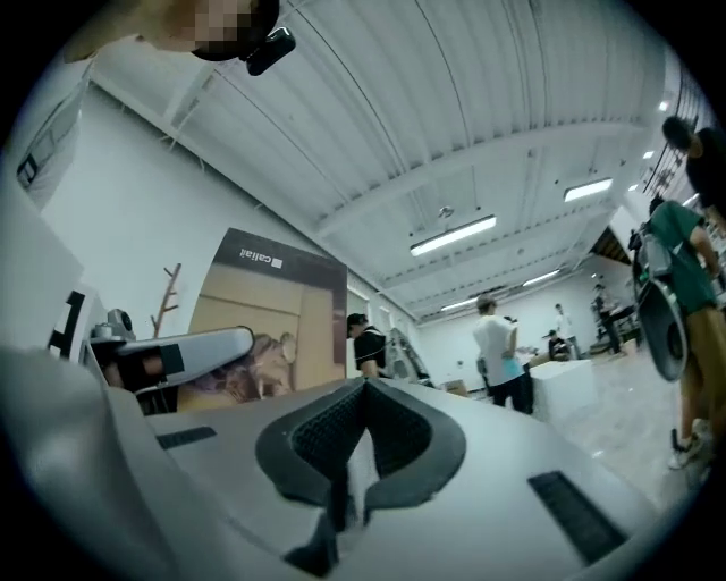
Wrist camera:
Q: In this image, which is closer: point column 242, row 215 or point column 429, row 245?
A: point column 242, row 215
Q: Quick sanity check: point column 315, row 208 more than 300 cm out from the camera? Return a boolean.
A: false
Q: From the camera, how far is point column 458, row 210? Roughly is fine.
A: 207 cm
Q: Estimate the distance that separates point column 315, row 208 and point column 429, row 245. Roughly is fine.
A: 152 cm
